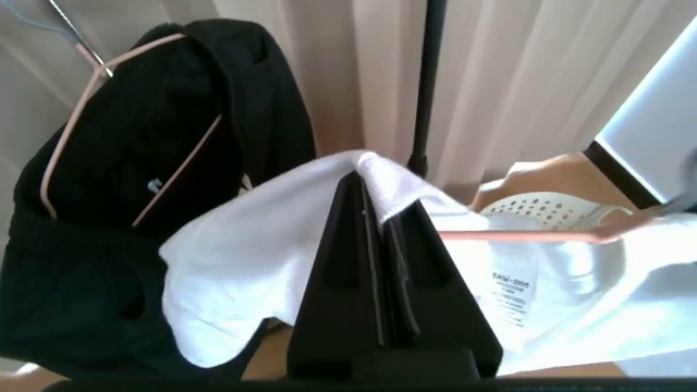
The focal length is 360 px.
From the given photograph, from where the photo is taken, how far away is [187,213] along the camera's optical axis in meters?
0.397

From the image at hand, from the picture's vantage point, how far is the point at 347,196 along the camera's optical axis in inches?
4.56

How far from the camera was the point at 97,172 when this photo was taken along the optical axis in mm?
323

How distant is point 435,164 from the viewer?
1020 millimetres

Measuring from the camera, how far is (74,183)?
306mm

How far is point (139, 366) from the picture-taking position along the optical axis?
1.337 feet

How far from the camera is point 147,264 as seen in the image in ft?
1.090

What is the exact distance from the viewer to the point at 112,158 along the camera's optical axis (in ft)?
1.096

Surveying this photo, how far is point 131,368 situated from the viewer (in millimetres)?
395

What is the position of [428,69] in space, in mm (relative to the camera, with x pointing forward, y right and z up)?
(379, 89, 137)

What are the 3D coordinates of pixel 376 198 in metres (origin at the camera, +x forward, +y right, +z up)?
(0.115, 0.010, -0.001)
